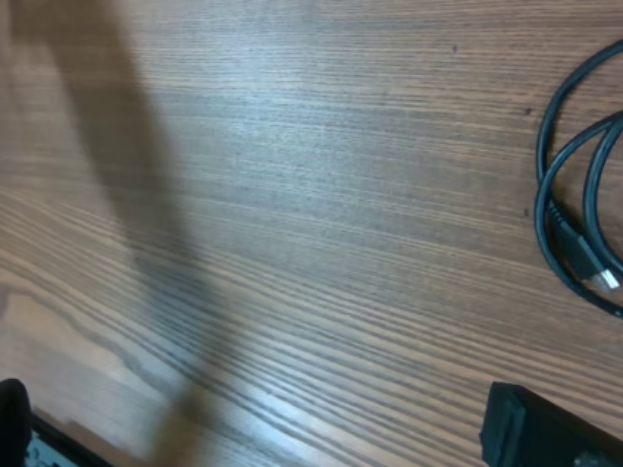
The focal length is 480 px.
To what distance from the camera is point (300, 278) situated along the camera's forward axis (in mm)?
346

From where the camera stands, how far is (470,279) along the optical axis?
297 millimetres

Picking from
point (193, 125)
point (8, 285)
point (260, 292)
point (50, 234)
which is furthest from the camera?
point (8, 285)

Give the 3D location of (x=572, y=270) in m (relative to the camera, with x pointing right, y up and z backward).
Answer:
(0.142, -0.020, -0.274)

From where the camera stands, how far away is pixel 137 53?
41.2 centimetres

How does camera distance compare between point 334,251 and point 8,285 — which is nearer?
point 334,251

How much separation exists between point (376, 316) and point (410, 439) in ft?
0.266

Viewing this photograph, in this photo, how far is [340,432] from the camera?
1.100 ft

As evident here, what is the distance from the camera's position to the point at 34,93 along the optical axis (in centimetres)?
47.7

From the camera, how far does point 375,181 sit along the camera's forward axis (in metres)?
0.321

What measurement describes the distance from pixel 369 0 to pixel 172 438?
377 mm

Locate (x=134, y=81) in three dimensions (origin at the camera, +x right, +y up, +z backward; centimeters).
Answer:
(-15.9, 13.7, -41.4)

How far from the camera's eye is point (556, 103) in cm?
27.2

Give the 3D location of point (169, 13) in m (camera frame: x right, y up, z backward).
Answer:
(-0.121, 0.188, -0.395)

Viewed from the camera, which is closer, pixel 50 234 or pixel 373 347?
pixel 373 347

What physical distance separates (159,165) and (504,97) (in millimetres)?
270

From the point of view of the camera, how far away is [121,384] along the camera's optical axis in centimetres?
42.7

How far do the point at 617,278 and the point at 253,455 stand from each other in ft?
0.897

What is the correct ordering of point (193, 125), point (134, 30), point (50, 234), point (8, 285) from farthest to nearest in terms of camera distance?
point (8, 285) > point (50, 234) > point (134, 30) > point (193, 125)

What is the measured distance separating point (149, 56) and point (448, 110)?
0.861 ft

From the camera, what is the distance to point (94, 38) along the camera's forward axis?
43.5 centimetres

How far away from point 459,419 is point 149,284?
10.49 inches

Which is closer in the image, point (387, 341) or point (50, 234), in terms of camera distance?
point (387, 341)
